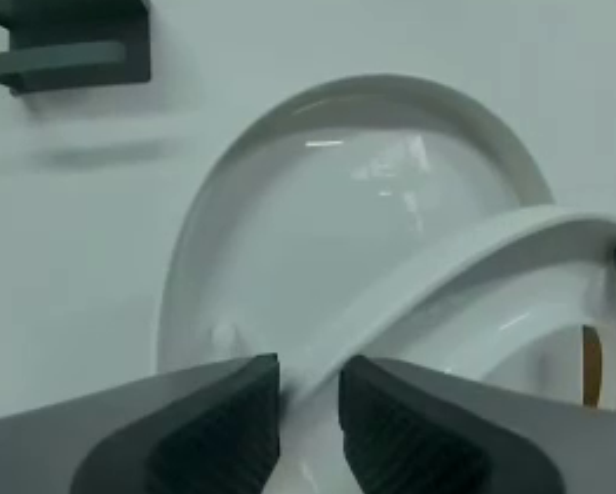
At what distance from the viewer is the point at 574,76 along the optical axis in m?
0.493

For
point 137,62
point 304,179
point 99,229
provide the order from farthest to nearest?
point 99,229
point 137,62
point 304,179

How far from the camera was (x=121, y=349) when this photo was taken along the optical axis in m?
0.434

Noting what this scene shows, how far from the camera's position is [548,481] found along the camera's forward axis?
0.046 metres

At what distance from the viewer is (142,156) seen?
0.372 metres

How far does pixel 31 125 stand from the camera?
329 mm

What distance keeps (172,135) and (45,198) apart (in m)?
0.171

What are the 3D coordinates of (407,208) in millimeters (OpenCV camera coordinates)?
(79, -30, 273)

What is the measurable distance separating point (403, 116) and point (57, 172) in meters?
0.378

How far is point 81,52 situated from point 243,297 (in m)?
0.261

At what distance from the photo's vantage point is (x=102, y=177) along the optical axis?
368 mm

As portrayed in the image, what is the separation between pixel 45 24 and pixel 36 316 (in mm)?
355

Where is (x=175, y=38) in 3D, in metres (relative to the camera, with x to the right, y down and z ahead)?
(-0.152, -0.231, 0.340)

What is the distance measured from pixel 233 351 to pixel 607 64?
0.810m

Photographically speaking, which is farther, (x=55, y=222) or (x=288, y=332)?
(x=55, y=222)

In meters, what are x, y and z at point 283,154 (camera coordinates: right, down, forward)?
(-0.017, -0.063, 0.235)

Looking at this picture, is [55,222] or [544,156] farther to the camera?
[544,156]

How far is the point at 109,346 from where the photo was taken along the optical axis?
0.429 m

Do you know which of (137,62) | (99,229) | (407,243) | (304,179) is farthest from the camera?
(99,229)

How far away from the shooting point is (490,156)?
11.11 inches

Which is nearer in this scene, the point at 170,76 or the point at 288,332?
the point at 288,332

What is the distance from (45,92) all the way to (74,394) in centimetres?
39.6

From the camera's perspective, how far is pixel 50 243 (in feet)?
1.227
